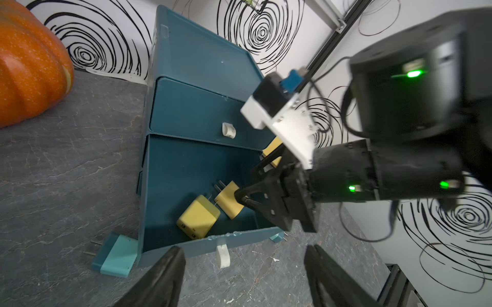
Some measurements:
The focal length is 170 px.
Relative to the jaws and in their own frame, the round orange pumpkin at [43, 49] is 11.2 inches left, 4.1 inches up and 8.6 inches forward.
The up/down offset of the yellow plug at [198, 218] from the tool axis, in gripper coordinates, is 3.4 inches down.
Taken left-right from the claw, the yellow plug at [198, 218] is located 2.4 inches left.
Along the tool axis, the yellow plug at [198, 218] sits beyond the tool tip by 4.3 inches.
